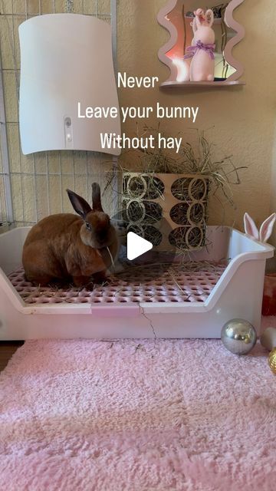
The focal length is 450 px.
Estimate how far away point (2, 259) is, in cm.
127.6
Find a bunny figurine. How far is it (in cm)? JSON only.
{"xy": [202, 47], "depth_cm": 127.5}
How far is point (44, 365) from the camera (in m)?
0.925
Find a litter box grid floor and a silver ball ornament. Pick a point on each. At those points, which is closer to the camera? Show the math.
Litter box grid floor: at (131, 285), depth: about 116.4 cm
Silver ball ornament: at (238, 336), depth: about 95.1 cm
Depths: 95.1 < 116.4
Answer: silver ball ornament
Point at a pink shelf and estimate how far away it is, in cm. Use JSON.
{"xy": [200, 84], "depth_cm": 131.6}
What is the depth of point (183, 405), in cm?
82.7
